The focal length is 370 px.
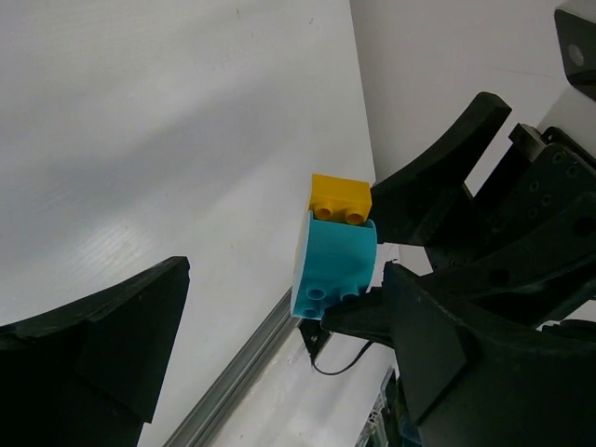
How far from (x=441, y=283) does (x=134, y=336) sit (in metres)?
0.119

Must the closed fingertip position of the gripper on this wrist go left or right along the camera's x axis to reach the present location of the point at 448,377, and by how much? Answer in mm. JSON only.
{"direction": "right", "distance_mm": 40}

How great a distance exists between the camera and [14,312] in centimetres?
27.1

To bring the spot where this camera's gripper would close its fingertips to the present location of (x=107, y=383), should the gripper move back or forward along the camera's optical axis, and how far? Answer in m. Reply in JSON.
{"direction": "back", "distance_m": 0.061}

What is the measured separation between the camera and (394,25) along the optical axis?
61.3cm

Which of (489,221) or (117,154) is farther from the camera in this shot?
(117,154)

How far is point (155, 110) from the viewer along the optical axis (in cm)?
34.1

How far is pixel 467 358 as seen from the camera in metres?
0.073

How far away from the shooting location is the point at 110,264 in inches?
12.85

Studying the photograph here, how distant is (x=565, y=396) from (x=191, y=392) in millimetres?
447

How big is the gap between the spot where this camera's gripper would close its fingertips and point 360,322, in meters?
0.049

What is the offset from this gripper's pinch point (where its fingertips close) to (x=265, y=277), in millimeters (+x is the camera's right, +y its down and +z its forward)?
(-39, 55, 365)

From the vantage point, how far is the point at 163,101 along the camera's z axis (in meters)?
0.346

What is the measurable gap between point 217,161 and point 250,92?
0.097 meters

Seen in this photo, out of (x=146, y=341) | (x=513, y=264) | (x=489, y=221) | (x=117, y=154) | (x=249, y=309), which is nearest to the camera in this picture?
(x=146, y=341)

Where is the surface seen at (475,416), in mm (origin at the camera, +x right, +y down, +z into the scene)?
(35, 37, 71)

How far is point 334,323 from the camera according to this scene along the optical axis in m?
0.171

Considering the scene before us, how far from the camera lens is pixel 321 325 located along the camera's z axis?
0.570ft

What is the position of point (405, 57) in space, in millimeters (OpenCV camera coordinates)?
(188, -296, 634)

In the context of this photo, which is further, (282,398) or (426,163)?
(282,398)

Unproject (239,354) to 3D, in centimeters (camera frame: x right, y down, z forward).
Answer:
(-7.9, 17.2, 49.4)

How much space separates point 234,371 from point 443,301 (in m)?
0.450

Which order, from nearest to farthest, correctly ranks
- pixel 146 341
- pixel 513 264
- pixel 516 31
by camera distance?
pixel 146 341
pixel 513 264
pixel 516 31

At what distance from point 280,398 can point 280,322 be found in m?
0.127

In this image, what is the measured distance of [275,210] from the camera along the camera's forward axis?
508 millimetres

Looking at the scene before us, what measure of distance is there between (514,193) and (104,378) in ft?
0.597

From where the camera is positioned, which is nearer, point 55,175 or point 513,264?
point 513,264
